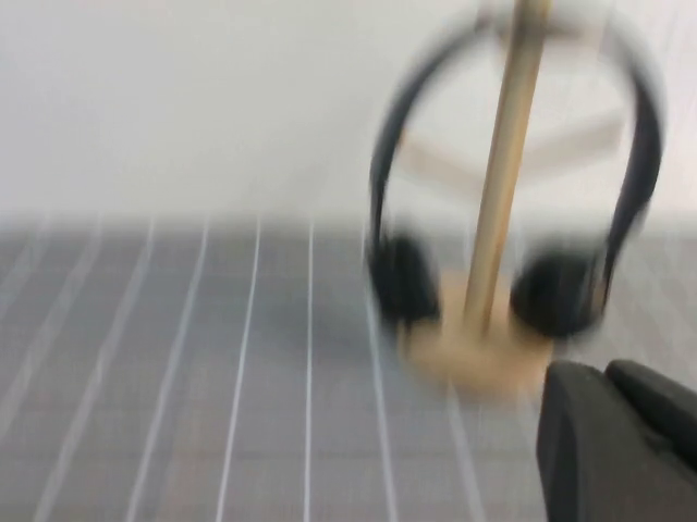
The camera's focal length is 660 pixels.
[request] How far is the stand near 502,185 from me, looking through this camera? (in millimetres) Format: JSON
[reply] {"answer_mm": 413}
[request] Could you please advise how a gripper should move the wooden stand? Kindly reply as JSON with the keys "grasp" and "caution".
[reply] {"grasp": "Close gently around the upright wooden post and keep it vertical", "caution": "Move slowly so that nothing hanging on it slips off and it does not tip over"}
[request] How far is the spot at pixel 464,484 from me, looking through this camera? (in millimetres) Format: JSON
[reply] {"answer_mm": 365}
[request] depth from camera for the spot at pixel 193,139
(in millimetres) Format: JSON
[reply] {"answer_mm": 588}
[request] The spot at pixel 17,171 is how far from the camera? (in millimetres) Format: JSON
[reply] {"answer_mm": 599}
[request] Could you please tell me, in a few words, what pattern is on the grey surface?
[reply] Pale straight lines
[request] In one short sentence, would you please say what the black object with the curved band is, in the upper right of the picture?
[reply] It is a pair of headphones.
